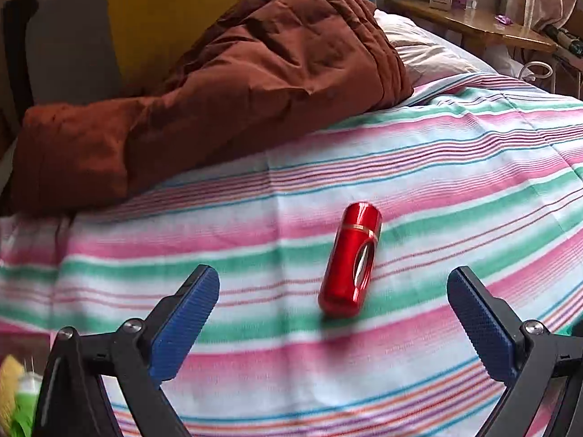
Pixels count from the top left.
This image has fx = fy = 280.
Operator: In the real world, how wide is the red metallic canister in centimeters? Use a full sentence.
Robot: The real width of the red metallic canister is roughly 2.5 cm.
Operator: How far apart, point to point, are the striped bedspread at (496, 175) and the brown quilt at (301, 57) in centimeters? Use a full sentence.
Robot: The distance separating the striped bedspread at (496, 175) and the brown quilt at (301, 57) is roughly 22.5 cm.
